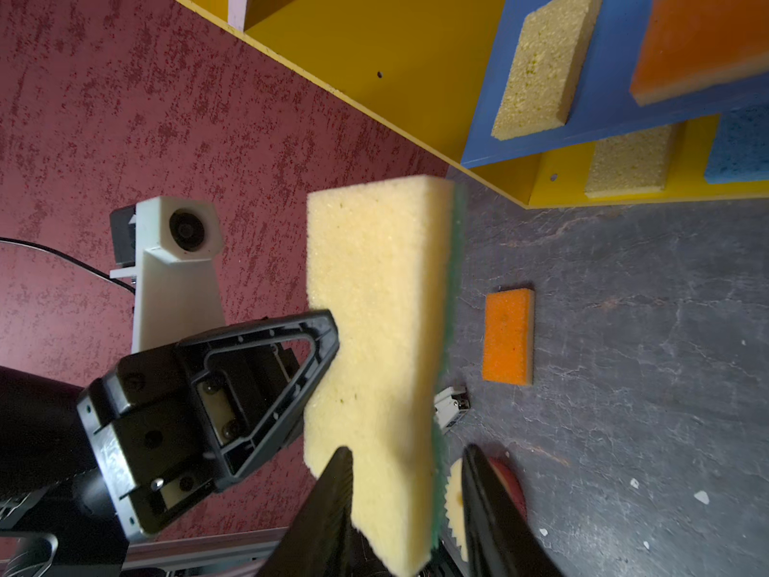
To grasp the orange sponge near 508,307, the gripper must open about 7 centimeters.
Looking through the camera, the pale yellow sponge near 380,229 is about 11 centimeters away.
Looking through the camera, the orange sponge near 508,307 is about 44 centimeters away.
